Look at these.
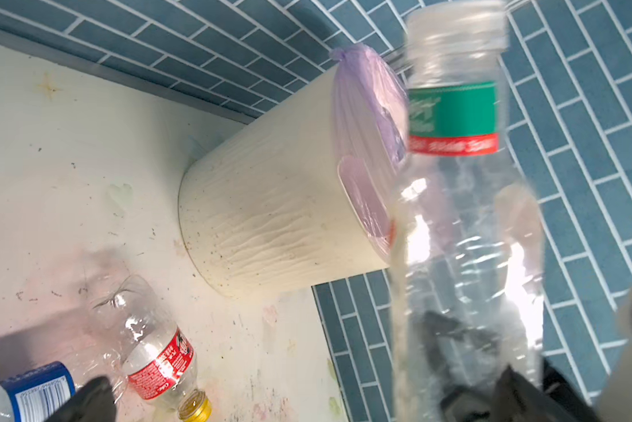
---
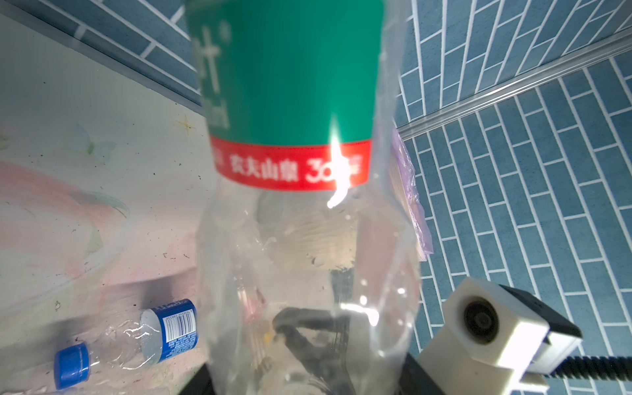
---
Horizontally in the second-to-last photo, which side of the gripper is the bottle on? Left
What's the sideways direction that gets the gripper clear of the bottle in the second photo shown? Right
